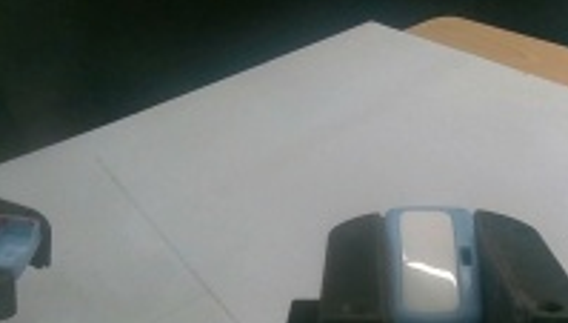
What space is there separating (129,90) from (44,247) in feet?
3.370

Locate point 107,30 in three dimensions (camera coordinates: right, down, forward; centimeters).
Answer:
(-30.9, -23.0, 119.6)

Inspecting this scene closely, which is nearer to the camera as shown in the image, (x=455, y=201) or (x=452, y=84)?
(x=455, y=201)

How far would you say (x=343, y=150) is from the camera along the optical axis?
0.424 meters

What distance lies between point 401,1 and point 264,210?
118.8 centimetres

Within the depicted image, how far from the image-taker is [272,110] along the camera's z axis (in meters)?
0.495

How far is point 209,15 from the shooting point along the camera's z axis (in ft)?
4.175

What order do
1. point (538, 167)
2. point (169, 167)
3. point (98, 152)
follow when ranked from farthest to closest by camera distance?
point (98, 152) → point (169, 167) → point (538, 167)

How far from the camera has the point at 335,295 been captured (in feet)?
0.254

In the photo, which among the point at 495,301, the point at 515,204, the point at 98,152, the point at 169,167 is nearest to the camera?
the point at 495,301

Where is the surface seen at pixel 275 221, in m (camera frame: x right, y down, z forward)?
(-0.004, 0.036, 0.369)

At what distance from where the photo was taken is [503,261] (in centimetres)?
8.0

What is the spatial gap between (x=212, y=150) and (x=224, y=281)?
14.8cm

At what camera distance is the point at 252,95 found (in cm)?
52.5

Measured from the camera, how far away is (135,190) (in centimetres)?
43.1

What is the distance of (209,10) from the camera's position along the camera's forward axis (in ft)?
4.167

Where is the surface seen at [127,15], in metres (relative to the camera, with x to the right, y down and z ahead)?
(-0.275, -0.257, 1.201)

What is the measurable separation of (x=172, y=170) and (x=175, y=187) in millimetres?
22

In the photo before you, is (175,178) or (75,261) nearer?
(75,261)

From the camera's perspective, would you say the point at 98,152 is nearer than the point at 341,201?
No

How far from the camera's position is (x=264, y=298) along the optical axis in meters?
0.312

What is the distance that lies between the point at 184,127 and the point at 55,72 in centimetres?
77.2

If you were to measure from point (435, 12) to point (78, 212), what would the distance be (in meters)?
1.240
